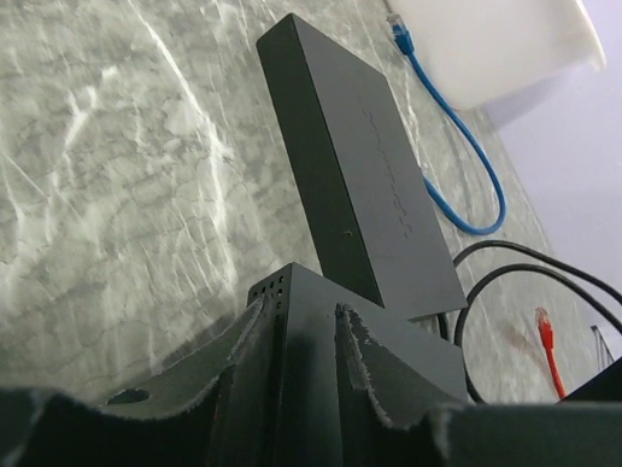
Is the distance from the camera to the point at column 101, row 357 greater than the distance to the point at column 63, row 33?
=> no
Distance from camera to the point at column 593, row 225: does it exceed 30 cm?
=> yes
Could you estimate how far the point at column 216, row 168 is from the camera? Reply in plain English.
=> The z-distance from the camera to the point at column 216, row 168 is 18.8 cm.
